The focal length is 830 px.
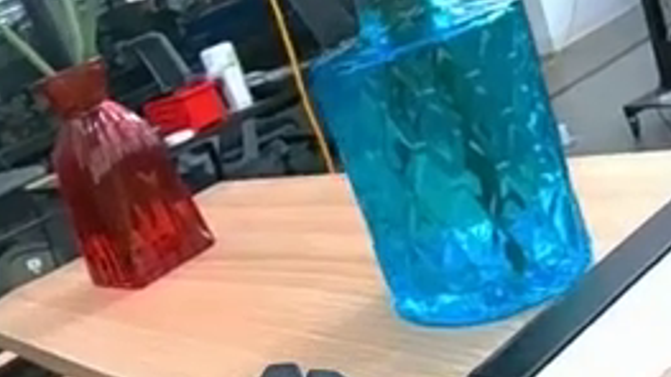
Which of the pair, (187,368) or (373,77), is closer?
(373,77)

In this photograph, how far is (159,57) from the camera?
3.263 metres

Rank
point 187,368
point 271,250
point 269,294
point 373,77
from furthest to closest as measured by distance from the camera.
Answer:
point 271,250 → point 269,294 → point 187,368 → point 373,77

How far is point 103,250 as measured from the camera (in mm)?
408

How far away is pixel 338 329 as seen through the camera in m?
0.272

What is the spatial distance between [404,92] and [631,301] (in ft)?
0.267

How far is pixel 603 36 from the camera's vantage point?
5387 mm

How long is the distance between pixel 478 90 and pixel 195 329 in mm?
148

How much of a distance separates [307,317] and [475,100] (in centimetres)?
10.2

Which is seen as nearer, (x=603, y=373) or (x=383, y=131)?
(x=603, y=373)

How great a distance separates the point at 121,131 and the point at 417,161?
21.1 centimetres

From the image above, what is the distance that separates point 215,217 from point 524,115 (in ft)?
0.876

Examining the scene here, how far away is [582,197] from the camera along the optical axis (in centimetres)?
31.2

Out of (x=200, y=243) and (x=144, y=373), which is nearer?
(x=144, y=373)

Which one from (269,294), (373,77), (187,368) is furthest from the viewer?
(269,294)

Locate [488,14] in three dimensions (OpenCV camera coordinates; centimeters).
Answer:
(4.0, -4.7, 23.6)

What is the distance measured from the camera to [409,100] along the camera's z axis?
23.4 cm

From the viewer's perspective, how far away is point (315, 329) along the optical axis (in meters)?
0.277

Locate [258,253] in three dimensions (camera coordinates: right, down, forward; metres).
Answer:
(-0.036, 0.030, 0.382)

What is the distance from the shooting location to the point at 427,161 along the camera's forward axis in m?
0.237

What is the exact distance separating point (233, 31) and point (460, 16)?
414.1 centimetres

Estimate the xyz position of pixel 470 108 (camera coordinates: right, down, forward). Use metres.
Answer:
(0.036, -0.021, 0.234)

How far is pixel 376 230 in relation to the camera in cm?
25.8
